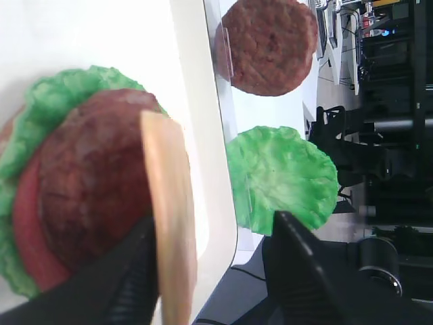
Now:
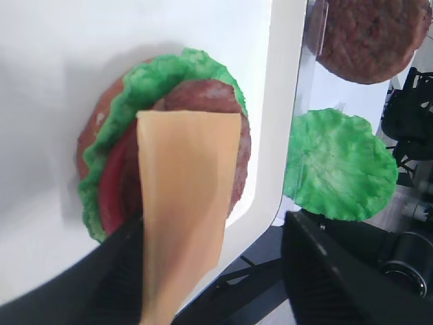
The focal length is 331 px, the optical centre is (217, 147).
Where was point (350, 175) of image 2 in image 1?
[294, 184]
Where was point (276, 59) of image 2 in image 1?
[193, 85]
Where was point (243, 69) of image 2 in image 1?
[163, 97]
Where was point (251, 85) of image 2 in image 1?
[176, 113]
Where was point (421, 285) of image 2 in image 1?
[395, 284]
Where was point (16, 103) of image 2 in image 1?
out of view
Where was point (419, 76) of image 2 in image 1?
[326, 114]
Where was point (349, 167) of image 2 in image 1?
[291, 177]
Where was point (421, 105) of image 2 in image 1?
[336, 137]
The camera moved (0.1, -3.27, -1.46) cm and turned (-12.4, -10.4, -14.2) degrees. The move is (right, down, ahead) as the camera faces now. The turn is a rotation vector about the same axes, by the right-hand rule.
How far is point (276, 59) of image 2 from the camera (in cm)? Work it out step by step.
In image 1: (193, 85)
Lens distortion: small
With the camera's turn undone = (193, 85) rotated by (12.4, 10.4, 14.2) degrees = (280, 10)
Parallax in y = 10 - 59 = -49 px
Pixels from centre = 10 - 147 = -137 px
Depth = (focal length * move down - pixels from centre * move ahead) / parallax = (331 * (-3.27) - (-137) * (-1.46)) / (-49) = (-1082.37 - 200.02) / (-49) = -1282.39 / (-49) = 26.2 cm
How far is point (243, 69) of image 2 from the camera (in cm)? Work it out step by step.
In image 1: (163, 97)
Lens distortion: small
With the camera's turn undone = (163, 97) rotated by (12.4, 10.4, 14.2) degrees = (246, 16)
Parallax in y = 16 - 69 = -53 px
Pixels from centre = 16 - 147 = -131 px
Depth = (focal length * move down - pixels from centre * move ahead) / parallax = (331 * (-3.27) - (-131) * (-1.46)) / (-53) = (-1082.37 - 191.26) / (-53) = -1273.63 / (-53) = 24.0 cm
